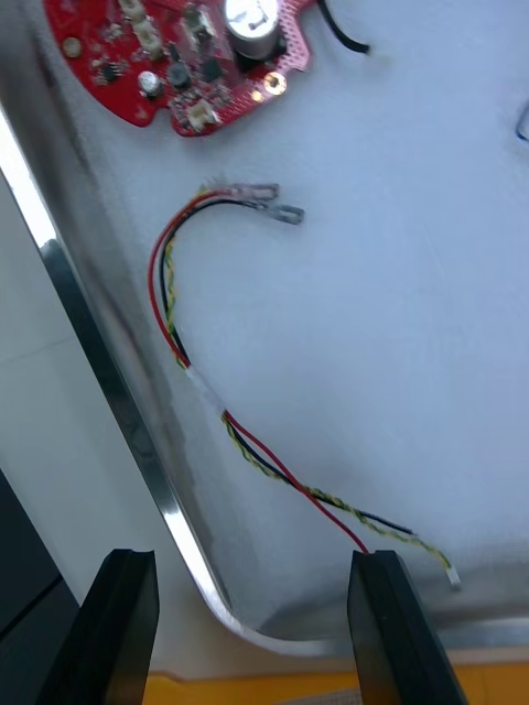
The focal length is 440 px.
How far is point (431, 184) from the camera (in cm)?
14.6
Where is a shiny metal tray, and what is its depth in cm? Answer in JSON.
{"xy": [94, 202], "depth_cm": 17.0}
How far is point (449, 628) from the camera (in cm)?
17.4
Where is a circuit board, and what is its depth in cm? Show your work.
Pixel: (135, 62)
Endpoints: (72, 68), (305, 68)
Size in the image = 305 - 72 = 233 px
Real size ~ 7.8 cm
Depth = focal length * real size / size in the image = 440 * 7.8 / 233 = 14.7 cm
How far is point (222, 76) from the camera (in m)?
0.140
